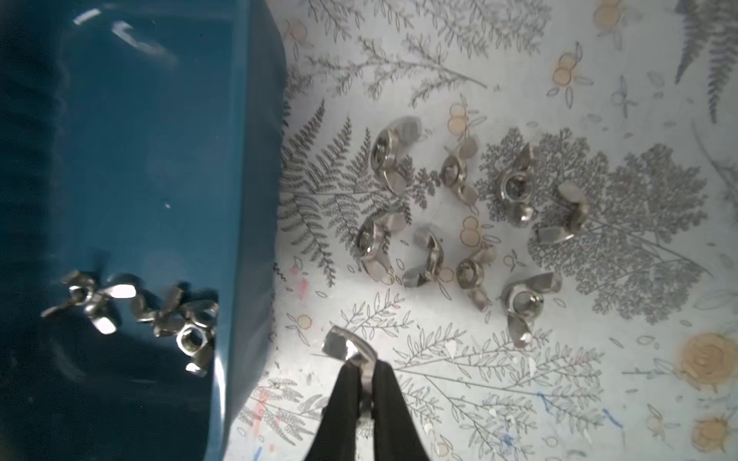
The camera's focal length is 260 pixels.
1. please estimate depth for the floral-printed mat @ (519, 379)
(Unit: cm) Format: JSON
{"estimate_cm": 14.7}
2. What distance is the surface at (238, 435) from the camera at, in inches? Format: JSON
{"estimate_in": 6.3}
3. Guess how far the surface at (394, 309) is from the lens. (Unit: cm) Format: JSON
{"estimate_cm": 15.1}
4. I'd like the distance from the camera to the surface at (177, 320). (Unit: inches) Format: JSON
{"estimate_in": 6.0}
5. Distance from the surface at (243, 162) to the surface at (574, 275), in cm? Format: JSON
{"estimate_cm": 17.3}
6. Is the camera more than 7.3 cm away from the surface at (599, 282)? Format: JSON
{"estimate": true}
